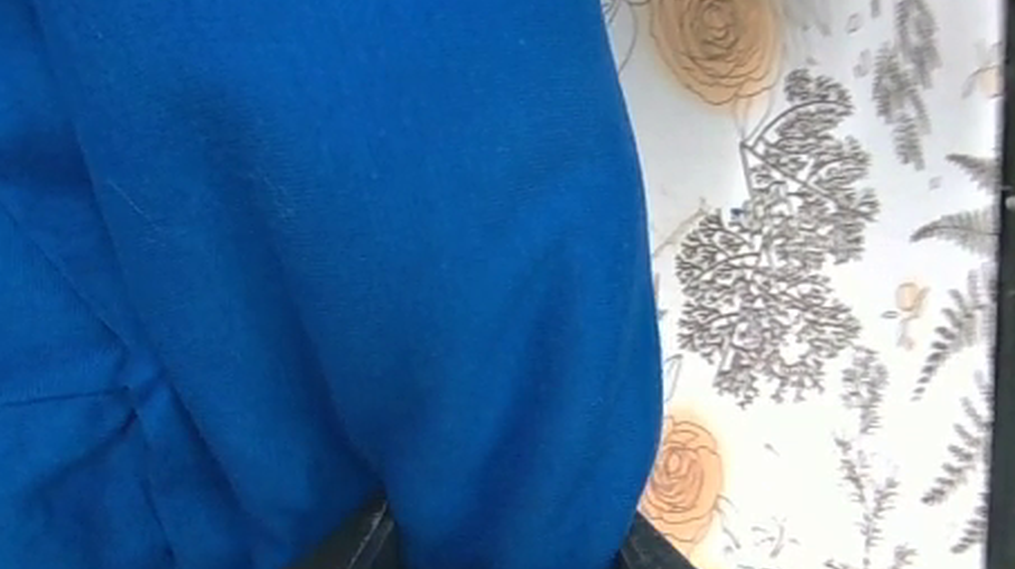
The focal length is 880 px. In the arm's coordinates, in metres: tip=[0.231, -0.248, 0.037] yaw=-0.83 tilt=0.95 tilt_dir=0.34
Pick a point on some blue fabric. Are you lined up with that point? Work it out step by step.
Blue fabric: pixel (256, 148)
Where the gripper would land if lowered vertically: (444, 503)
Error right in the image ≈ -0.045 m
Error up in the image ≈ 0.053 m
Image right, in the arm's axes = (cos(yaw), sin(yaw)) = (cos(-0.83), sin(-0.83)) = (0.675, -0.738)
Image up, in the arm's axes = (-sin(yaw), cos(yaw)) = (0.738, 0.675)
Move = error right * image right + error up * image up = -0.045 * (0.675, -0.738) + 0.053 * (0.738, 0.675) = (0.009, 0.069) m
Target = tip + move = (0.231, -0.248) + (0.009, 0.069) = (0.240, -0.179) m
Length of the move = sqrt(0.009^2 + 0.069^2) = 0.070 m
Lined up (within 0.02 m)? 0.070 >= 0.02, so no
